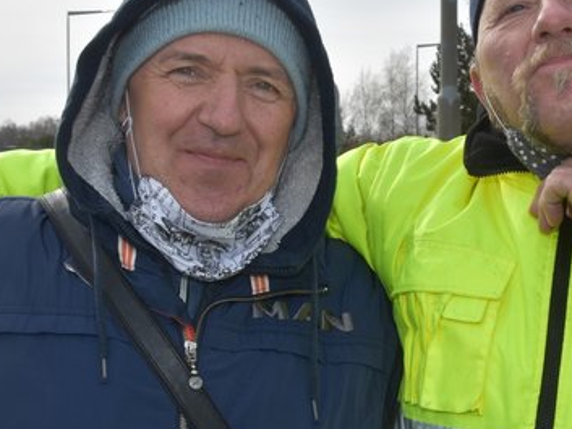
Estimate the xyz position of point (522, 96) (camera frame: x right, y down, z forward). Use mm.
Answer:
(460, -230, 1828)

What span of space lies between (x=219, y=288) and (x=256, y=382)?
0.60 feet

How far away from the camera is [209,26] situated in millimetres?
1766

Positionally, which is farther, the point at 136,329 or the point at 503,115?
the point at 503,115

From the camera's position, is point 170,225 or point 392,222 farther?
point 392,222

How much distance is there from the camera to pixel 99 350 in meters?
1.59

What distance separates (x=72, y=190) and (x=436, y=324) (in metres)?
0.70

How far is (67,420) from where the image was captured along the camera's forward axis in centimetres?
154

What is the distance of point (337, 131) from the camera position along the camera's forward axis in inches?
76.7

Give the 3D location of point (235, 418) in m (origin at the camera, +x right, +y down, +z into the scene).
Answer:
(-0.08, 0.34, 1.58)

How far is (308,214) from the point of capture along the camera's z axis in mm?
1803

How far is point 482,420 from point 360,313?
1.04 ft

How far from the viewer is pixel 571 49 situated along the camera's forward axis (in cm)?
180

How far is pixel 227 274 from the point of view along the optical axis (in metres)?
1.66

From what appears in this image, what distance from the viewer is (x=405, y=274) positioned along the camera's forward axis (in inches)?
72.6

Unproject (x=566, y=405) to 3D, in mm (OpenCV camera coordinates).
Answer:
(485, 330, 1602)

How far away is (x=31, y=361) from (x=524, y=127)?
99cm

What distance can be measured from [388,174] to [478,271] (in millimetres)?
460

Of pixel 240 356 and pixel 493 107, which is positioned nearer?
pixel 240 356

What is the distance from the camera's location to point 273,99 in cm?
184

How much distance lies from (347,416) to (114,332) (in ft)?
1.45
